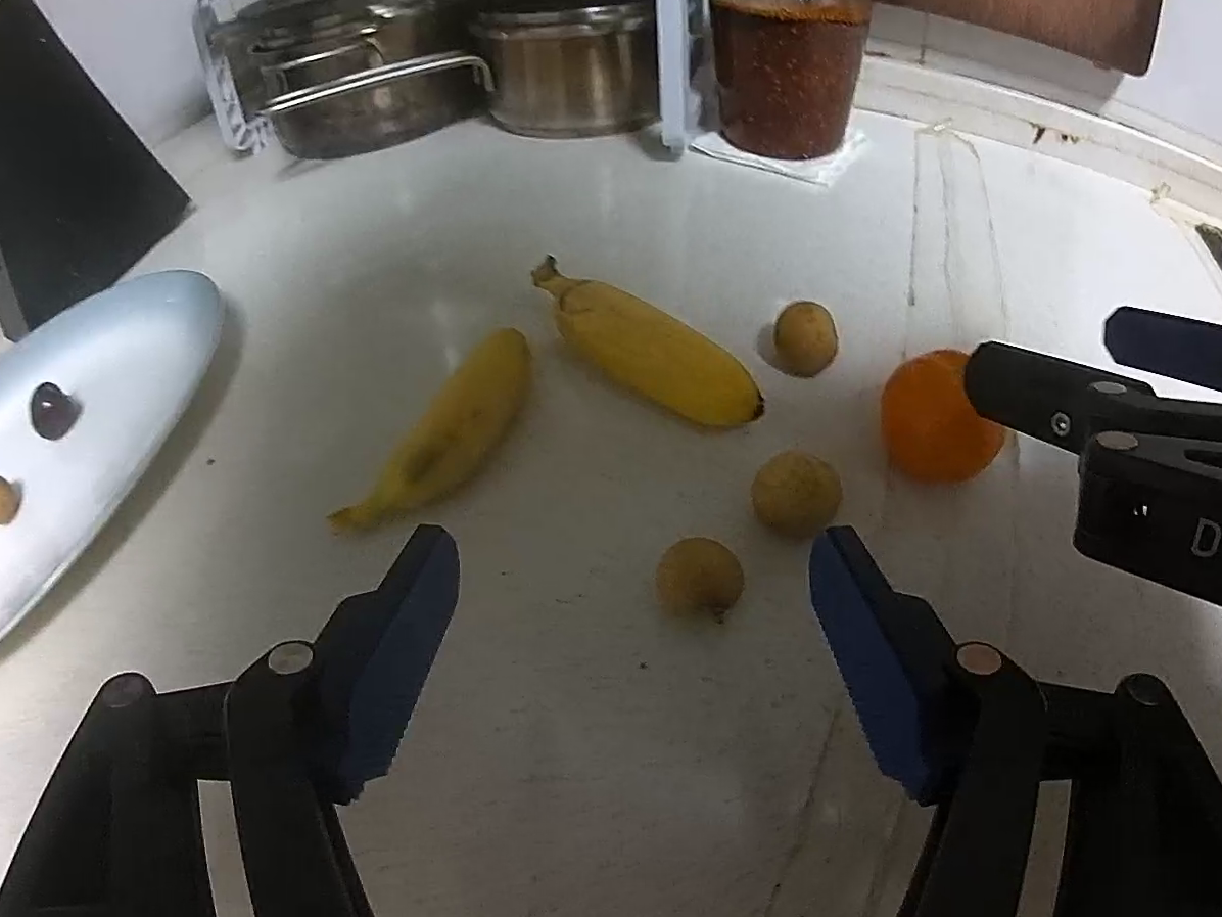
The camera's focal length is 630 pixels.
If the small orange fruit at (x=938, y=437) were spun around to face directly toward the small round tan fruit at (x=700, y=575), which side of the picture would it be facing, right or left? Answer: Left
To stop the small round tan fruit at (x=700, y=575) from being pushed sideways into the small orange fruit at (x=938, y=437), which side of the small round tan fruit at (x=700, y=575) should a stopper go on, left or right, as the camera sees it? Answer: Right
With a single light equally far from each, which of the sauce jar or the small round tan fruit at (x=700, y=575) would shade a tinier patch of the surface behind it? Answer: The small round tan fruit
With equal real widths, which would appear wider in the image: the sauce jar or the small orange fruit at (x=938, y=437)? Answer: The small orange fruit
Photographed from the same distance, which would take up fewer pixels in the image, the sauce jar or the small round tan fruit at (x=700, y=575)? Answer: The small round tan fruit
If this were one lens of a stereo pair, which would show the larger disparity between left and right images: the sauce jar or the small orange fruit at (x=938, y=437)? Answer: The small orange fruit
